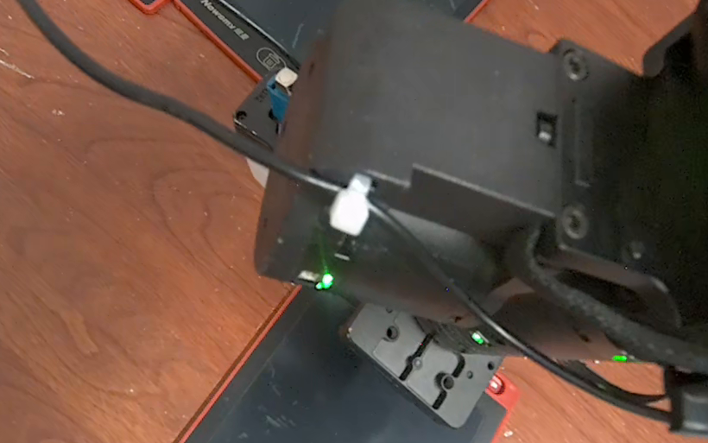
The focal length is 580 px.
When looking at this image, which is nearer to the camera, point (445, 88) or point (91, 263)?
point (445, 88)

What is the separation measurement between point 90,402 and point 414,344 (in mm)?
163

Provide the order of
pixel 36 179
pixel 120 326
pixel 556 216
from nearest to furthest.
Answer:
pixel 556 216 < pixel 120 326 < pixel 36 179

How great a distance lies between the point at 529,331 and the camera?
6.22 inches

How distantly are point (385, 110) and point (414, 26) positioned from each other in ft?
0.065

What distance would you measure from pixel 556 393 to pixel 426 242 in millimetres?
243

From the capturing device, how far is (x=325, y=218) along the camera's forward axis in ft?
0.446

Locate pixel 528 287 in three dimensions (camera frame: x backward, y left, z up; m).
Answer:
(-0.138, -0.043, -0.016)

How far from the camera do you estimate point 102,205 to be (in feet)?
1.092

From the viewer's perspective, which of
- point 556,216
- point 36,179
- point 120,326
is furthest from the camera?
point 36,179

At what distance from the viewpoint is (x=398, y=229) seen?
5.29 inches

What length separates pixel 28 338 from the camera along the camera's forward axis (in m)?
0.302

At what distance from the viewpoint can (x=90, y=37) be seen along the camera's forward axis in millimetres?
368

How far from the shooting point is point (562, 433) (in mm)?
330

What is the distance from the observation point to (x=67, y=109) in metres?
0.349

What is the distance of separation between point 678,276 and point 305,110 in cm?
9.5

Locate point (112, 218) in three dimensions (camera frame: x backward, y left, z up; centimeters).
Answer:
(-33.1, 13.0, 0.0)

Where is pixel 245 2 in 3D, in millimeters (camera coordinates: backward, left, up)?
(-395, 68, 131)

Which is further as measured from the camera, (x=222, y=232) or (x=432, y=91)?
(x=222, y=232)

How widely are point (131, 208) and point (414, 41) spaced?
0.247m

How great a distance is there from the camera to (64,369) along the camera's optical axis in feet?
0.983

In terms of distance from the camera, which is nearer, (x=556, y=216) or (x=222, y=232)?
(x=556, y=216)

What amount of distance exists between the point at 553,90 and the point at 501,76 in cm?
1.3
